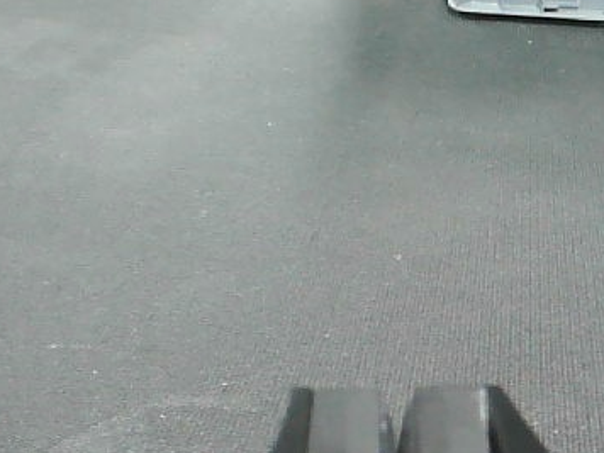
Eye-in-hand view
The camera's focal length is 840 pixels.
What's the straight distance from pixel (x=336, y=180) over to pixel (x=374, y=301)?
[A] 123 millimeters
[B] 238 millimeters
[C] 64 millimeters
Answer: A
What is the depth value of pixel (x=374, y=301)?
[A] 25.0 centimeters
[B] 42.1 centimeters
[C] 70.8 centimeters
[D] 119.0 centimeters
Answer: B
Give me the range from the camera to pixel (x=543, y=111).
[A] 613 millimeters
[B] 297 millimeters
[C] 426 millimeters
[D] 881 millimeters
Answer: A
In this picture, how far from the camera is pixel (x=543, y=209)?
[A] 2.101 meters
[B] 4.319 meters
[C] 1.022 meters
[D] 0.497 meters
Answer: D
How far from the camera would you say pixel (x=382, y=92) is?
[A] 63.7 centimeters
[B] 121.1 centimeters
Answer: A
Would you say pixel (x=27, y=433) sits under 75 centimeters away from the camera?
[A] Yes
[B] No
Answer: A
